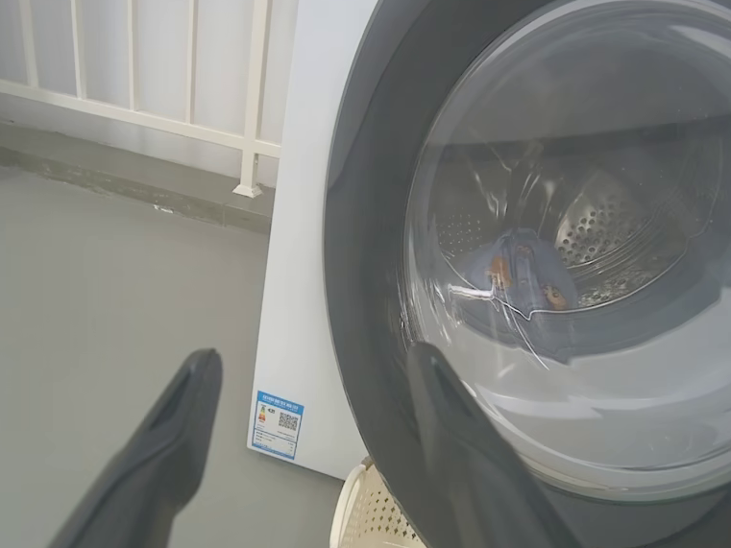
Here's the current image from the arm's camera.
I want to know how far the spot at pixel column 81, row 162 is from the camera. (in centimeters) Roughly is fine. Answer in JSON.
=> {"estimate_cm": 124}
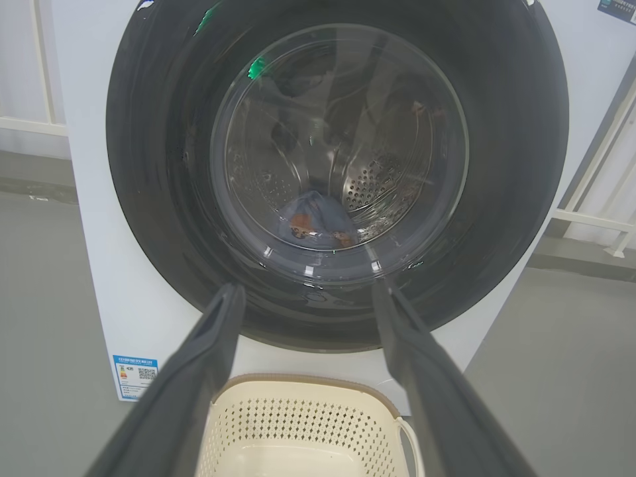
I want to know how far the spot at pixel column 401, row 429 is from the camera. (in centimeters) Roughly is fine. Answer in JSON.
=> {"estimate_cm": 44}
